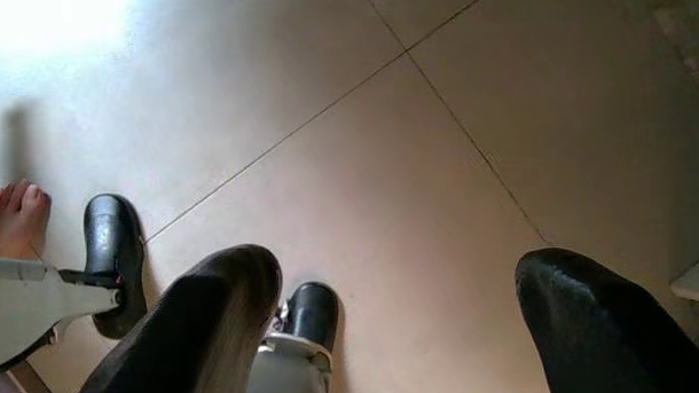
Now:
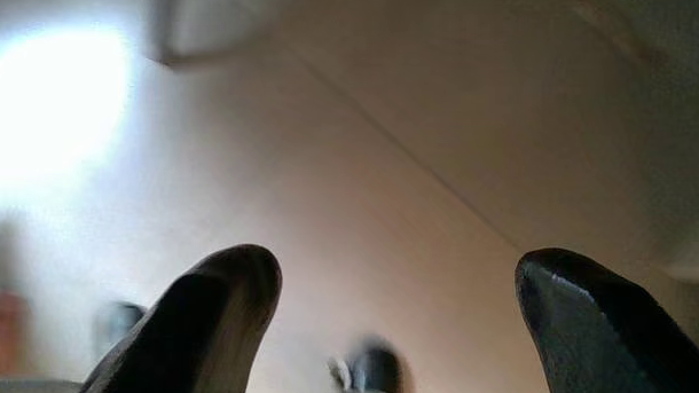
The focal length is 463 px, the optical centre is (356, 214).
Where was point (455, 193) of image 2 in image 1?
[497, 176]
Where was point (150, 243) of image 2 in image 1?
[183, 162]
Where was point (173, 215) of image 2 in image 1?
[212, 139]
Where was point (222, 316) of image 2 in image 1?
on the gripper
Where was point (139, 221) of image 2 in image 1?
[175, 137]
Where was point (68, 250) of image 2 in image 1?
[96, 151]
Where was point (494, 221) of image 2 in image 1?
[527, 212]
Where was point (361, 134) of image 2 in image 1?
[418, 97]
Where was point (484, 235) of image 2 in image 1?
[515, 223]
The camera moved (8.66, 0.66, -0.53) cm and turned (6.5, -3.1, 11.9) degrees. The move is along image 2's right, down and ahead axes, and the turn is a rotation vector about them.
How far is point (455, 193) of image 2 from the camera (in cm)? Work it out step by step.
Same point in image 1: (497, 176)
Lens distortion: small
Corrected for the turn = (497, 176) rotated by (-6.5, 3.1, -11.9) degrees = (518, 197)
Disparity in x = 518 − 455 = 63 px
Pixels from centre = 518 − 356 = 162 px
Depth = (focal length × move right − pixels from centre × move ahead) / disparity = (463 × 8.66 − 162 × (-0.53)) / 63 = (4009.58 − (-85.86)) / 63 = 4095.44 / 63 = 65.0 cm
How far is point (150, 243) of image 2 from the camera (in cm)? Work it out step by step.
Same point in image 1: (183, 162)
Lens distortion: small
Corrected for the turn = (183, 162) rotated by (-6.5, 3.1, -11.9) degrees = (210, 248)
Disparity in x = 210 − 150 = 60 px
Pixels from centre = 210 − 356 = -146 px
Depth = (focal length × move right − pixels from centre × move ahead) / disparity = (463 × 8.66 − (-146) × (-0.53)) / 60 = (4009.58 − 77.38) / 60 = 3932.2 / 60 = 65.5 cm
